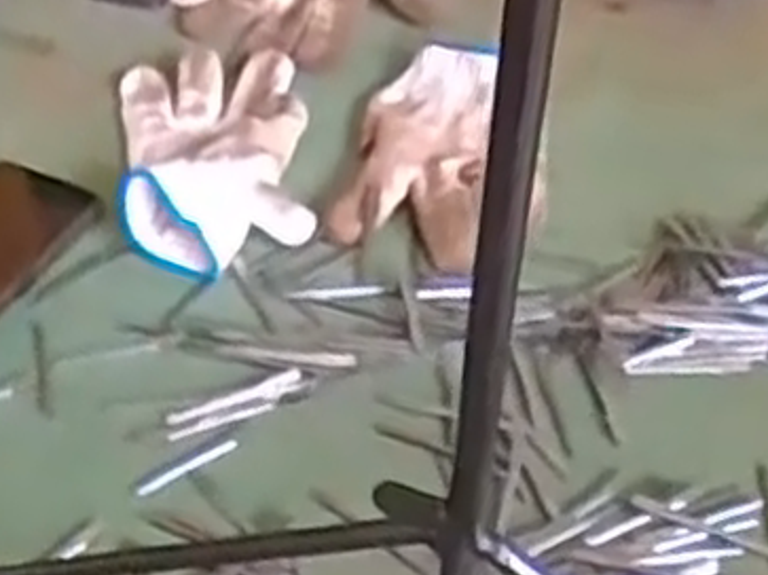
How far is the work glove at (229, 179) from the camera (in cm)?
80.3
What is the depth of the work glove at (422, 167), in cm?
80.8
